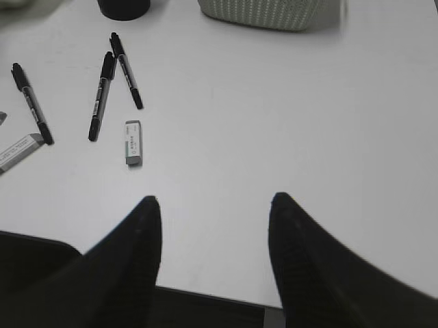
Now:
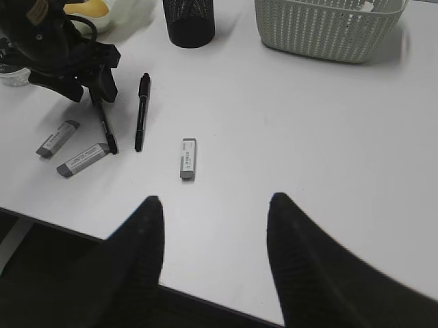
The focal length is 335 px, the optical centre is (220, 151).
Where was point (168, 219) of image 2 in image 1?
[116, 210]
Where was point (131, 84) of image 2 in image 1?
[61, 65]
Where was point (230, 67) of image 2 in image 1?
[171, 41]
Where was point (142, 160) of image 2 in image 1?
[82, 149]
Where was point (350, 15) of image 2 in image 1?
out of view
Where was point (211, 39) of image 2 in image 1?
[147, 9]
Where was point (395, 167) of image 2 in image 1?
[339, 134]
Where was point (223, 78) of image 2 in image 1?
[164, 53]
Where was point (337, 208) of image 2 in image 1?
[287, 180]
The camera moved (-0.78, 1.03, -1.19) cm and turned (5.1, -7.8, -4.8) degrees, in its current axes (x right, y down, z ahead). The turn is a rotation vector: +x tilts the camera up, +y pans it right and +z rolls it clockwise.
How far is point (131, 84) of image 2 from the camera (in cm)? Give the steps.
Match in image 1: (61, 65)
Lens distortion: small
Corrected for the turn = (61, 65) rotated by (-5.1, 7.8, 4.8) degrees = (122, 89)
Parallax in x = 122 - 131 = -9 px, too small to triangulate
Depth by eye ≈ 47.4 cm
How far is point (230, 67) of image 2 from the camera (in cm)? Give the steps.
Match in image 1: (171, 41)
Lens distortion: small
Corrected for the turn = (171, 41) rotated by (-5.1, 7.8, 4.8) degrees = (225, 72)
Parallax in x = 225 - 230 = -5 px, too small to triangulate
Depth by eye ≈ 48.8 cm
